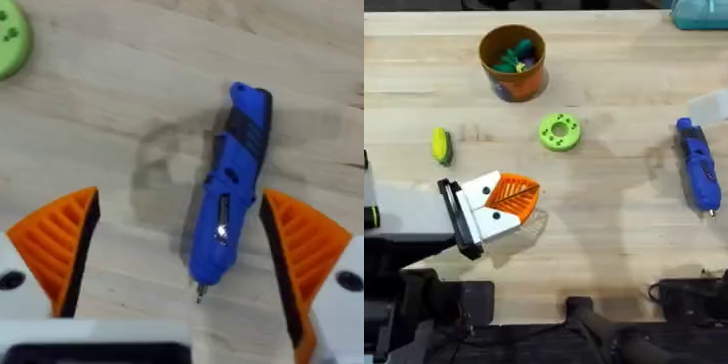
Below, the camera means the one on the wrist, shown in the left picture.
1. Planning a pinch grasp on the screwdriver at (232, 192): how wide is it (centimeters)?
5.3
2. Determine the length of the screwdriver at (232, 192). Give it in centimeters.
22.7
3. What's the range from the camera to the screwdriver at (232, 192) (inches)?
14.1
